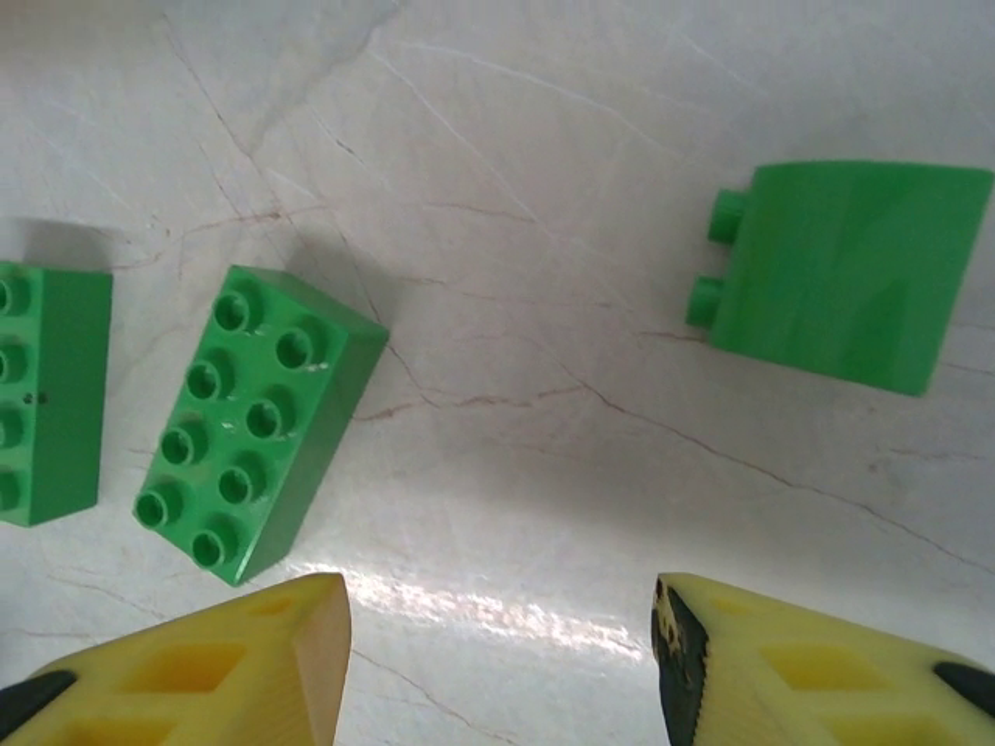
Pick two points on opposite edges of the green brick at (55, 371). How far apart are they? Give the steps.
Physical span ~ 6.3 cm
Opposite edges: (55, 271), (55, 518)
Span in the image = 518 - 271 = 247 px
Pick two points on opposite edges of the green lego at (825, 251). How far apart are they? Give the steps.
Physical span ~ 3.9 cm
Opposite edges: (711, 222), (958, 286)
Span in the image = sqrt((958 - 711)**2 + (286 - 222)**2) = 255 px
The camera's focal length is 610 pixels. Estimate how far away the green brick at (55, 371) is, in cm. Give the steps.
Depth = focal length * physical span / span in the image = 610 * 6.3 / 247 = 15.6 cm
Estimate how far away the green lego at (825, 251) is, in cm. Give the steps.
Depth = focal length * physical span / span in the image = 610 * 3.9 / 255 = 9.3 cm
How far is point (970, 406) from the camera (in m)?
0.110
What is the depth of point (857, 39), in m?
0.110
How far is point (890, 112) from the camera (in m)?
0.110
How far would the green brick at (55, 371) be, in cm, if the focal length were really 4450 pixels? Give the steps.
Depth = focal length * physical span / span in the image = 4450 * 6.3 / 247 = 113.5 cm
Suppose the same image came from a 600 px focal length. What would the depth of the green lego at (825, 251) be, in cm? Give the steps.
Depth = focal length * physical span / span in the image = 600 * 3.9 / 255 = 9.2 cm
